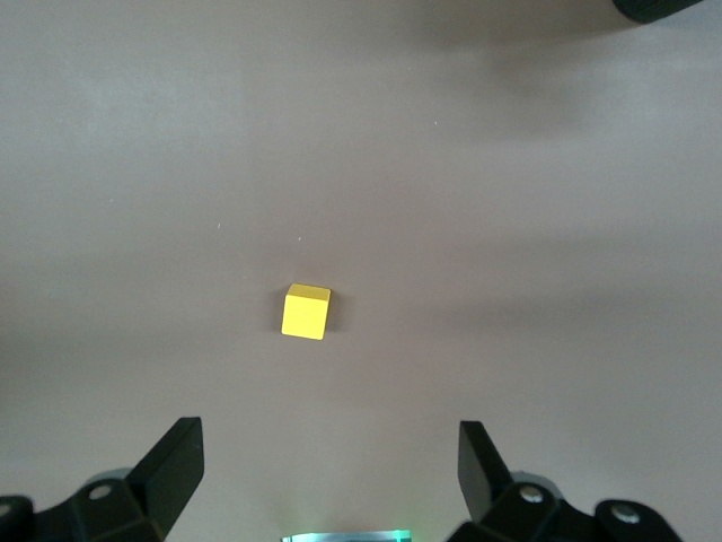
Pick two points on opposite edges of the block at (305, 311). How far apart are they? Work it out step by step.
Actual span ~ 4.8 cm
Opposite edges: (285, 308), (326, 314)
Span in pixels = sqrt((326 - 285)**2 + (314 - 308)**2) = 41 px
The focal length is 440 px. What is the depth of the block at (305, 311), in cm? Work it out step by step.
Depth = focal length * actual span / span in pixels = 440 * 4.8 / 41 = 51.5 cm
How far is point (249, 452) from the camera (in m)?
0.614
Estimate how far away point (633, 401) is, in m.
0.595
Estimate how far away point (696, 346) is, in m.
0.573
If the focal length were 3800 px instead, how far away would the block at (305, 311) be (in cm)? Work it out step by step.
Depth = focal length * actual span / span in pixels = 3800 * 4.8 / 41 = 444.9 cm
